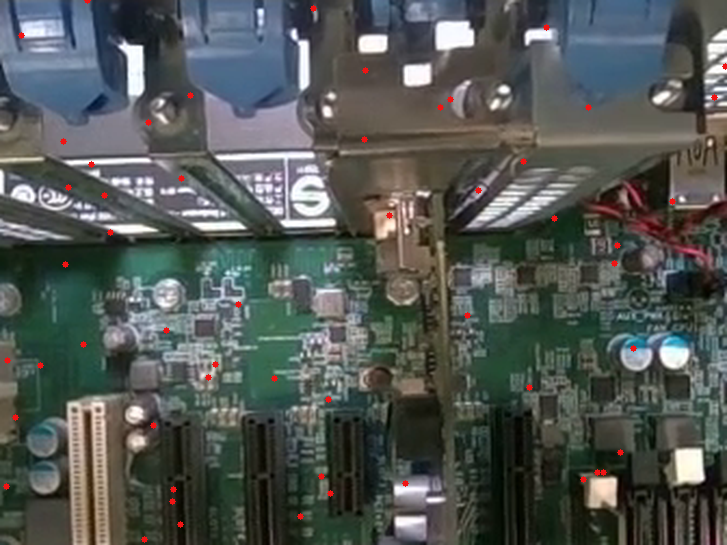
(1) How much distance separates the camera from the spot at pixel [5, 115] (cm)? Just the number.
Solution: 10.5
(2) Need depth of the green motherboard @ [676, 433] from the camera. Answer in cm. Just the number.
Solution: 20.9
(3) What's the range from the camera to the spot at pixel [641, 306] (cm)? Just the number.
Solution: 21.3
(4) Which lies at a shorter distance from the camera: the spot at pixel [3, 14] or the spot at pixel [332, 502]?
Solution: spot at pixel [3, 14]
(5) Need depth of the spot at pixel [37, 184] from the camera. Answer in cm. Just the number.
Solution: 13.0
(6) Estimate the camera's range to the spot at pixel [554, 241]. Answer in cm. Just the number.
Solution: 21.4
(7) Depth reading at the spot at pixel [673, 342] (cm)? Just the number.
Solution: 20.5
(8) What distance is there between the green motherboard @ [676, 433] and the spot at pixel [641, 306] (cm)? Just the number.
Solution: 3.3
